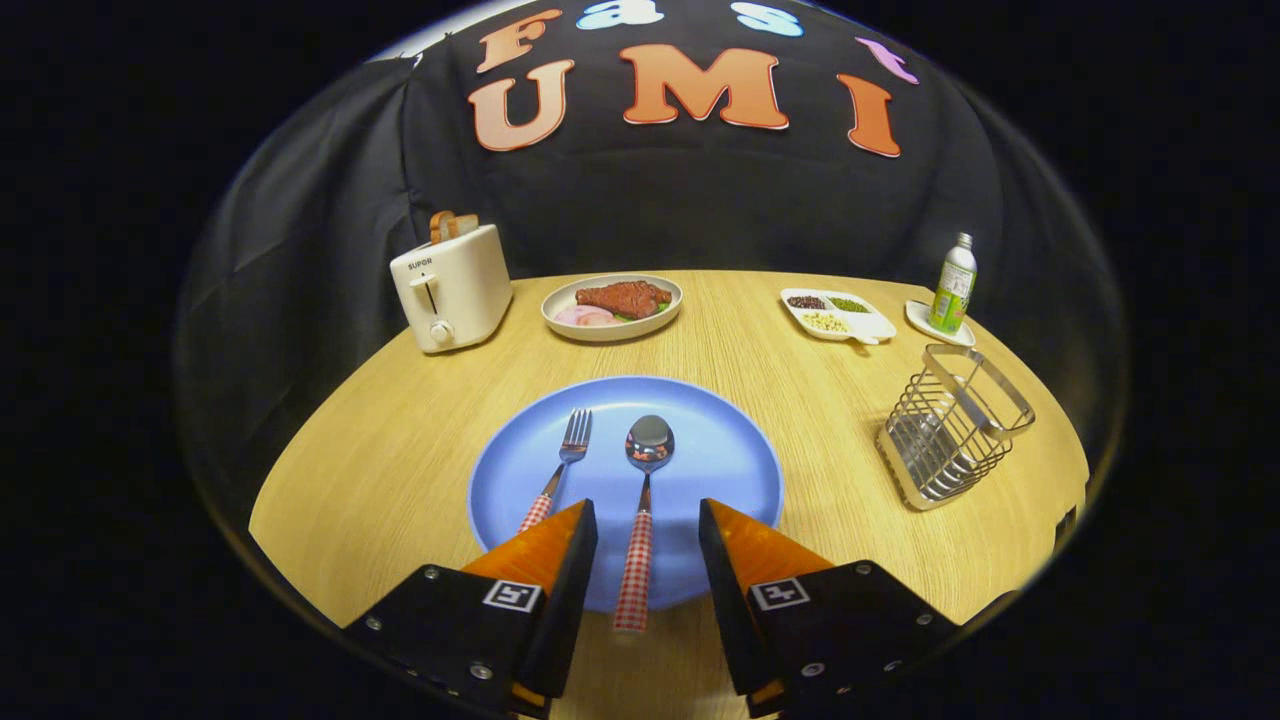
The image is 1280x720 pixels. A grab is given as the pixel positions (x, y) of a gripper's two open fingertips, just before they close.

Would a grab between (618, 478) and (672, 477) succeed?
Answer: No

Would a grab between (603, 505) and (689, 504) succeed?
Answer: Yes

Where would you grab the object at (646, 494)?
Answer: [[611, 500], [679, 493]]

